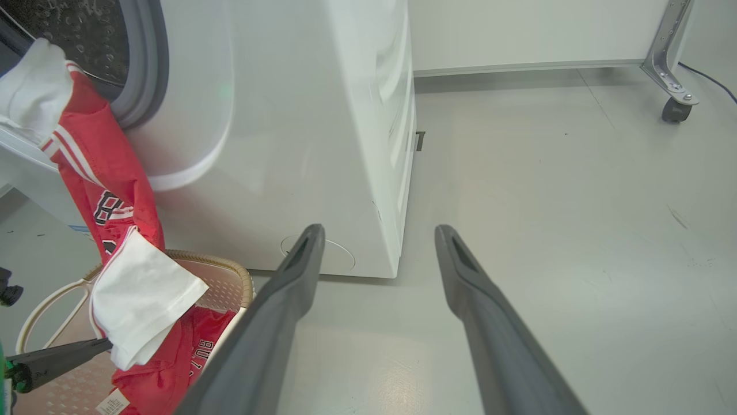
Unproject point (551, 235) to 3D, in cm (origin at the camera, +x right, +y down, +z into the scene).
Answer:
(31.4, 0.8, 45.8)

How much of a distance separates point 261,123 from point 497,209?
1.475 feet

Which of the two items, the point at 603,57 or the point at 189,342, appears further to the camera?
the point at 603,57

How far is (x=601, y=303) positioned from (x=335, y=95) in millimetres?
421

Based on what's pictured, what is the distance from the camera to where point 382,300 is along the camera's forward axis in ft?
1.509

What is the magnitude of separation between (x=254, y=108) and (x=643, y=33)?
91.5 centimetres

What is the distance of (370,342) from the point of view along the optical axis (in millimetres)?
419

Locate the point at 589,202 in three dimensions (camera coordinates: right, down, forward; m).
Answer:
(0.399, -0.051, 0.479)

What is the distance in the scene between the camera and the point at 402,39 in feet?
1.571

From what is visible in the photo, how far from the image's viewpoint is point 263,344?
2.61 inches

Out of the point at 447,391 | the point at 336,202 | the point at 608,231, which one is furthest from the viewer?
the point at 608,231

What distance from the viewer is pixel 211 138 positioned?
271mm

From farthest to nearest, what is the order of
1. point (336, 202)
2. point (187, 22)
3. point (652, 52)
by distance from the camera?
point (652, 52)
point (336, 202)
point (187, 22)

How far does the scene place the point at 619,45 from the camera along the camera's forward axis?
24.98 inches

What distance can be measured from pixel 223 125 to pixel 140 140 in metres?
0.111

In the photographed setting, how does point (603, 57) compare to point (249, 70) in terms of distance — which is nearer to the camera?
point (249, 70)

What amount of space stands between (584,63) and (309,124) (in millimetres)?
831

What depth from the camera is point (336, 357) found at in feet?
1.365

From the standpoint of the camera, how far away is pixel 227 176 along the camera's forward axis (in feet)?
0.962

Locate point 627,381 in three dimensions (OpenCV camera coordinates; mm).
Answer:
(295, 168, 294)

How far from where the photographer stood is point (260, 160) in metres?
0.266

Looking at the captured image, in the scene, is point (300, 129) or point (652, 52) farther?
point (652, 52)

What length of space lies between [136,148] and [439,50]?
73.5 centimetres
